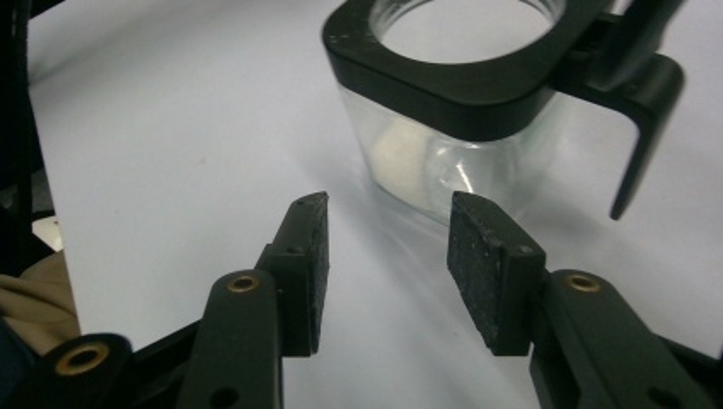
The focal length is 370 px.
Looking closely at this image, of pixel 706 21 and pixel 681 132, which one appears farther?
pixel 706 21

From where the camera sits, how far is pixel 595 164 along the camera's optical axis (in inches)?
6.44

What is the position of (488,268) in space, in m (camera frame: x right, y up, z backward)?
(0.028, -0.014, -0.080)

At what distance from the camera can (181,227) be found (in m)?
0.207

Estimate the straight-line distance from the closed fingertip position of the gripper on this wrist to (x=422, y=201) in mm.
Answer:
65

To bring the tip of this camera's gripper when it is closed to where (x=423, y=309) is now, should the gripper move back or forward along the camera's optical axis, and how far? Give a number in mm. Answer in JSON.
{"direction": "forward", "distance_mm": 38}

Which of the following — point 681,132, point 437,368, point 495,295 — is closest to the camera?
point 495,295

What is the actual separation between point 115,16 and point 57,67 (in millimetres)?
77

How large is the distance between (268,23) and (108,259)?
20.9 cm

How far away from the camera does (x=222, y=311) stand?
63 millimetres

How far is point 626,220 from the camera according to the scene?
0.486 feet

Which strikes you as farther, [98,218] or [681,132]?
[98,218]

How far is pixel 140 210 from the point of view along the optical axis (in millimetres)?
223

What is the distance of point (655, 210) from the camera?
14.7 centimetres

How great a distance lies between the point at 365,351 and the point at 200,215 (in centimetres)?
12.2

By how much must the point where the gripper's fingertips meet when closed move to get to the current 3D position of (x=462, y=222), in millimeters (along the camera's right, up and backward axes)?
(17, 4, 17)

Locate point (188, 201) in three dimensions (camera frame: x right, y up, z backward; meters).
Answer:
(-0.100, 0.002, -0.216)

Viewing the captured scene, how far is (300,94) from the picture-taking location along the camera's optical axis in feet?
0.785

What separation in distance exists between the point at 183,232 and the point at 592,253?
0.654ft

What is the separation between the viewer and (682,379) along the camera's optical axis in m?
0.050

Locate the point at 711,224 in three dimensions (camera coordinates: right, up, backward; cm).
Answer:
(13.4, -0.7, -14.0)

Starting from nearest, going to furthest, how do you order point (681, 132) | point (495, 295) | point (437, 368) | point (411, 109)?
1. point (495, 295)
2. point (411, 109)
3. point (437, 368)
4. point (681, 132)

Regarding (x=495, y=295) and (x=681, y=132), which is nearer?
(x=495, y=295)

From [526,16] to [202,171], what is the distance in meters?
0.219

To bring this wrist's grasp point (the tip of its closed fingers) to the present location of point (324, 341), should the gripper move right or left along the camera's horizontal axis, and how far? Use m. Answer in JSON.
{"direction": "left", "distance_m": 0.024}

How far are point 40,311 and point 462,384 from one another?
26.6 cm

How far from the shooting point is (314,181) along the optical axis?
0.199m
